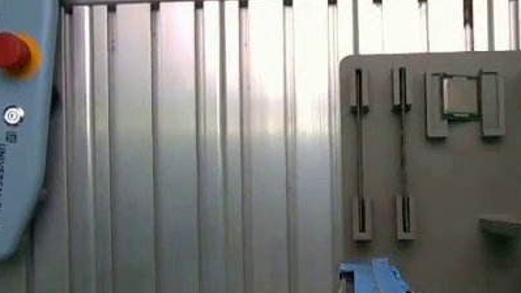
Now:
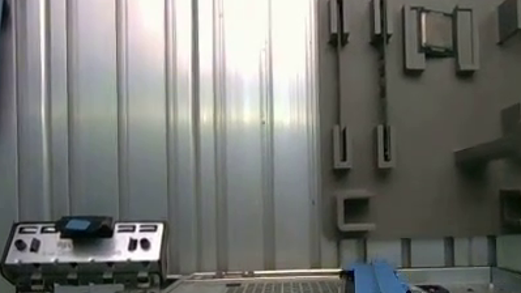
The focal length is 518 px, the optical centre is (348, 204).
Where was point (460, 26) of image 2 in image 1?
[485, 90]
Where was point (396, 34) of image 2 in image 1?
[416, 102]
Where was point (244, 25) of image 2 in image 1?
[269, 96]
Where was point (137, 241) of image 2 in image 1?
out of view
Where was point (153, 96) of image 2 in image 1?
[185, 167]
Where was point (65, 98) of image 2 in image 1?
[108, 171]
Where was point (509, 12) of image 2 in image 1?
out of view
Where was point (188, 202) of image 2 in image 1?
[218, 267]
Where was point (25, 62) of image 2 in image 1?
[73, 139]
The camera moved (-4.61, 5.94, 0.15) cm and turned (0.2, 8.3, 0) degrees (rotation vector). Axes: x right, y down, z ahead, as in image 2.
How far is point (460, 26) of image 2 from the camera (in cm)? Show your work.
Same point in image 1: (485, 90)
Lens distortion: small
Without the rotation = (485, 90) rotated by (-0.2, -8.3, 0) degrees = (407, 95)
Disparity in y = 95 - 26 = 69 px
Pixels from centre = 95 - 204 = -109 px
Depth = (focal length × move down - pixels from centre × move ahead) / disparity = (518 × 5.94 - (-109) × 0.15) / 69 = (3076.92 - (-16.35)) / 69 = 3093.27 / 69 = 44.8 cm
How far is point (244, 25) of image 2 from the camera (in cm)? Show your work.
Same point in image 1: (269, 96)
Lens distortion: small
Without the rotation = (269, 96) rotated by (-0.2, -8.3, 0) degrees = (190, 94)
Disparity in y = 94 - 25 = 69 px
Pixels from centre = 94 - 204 = -110 px
Depth = (focal length × move down - pixels from centre × move ahead) / disparity = (518 × 5.94 - (-110) × 0.15) / 69 = (3076.92 - (-16.5)) / 69 = 3093.42 / 69 = 44.8 cm
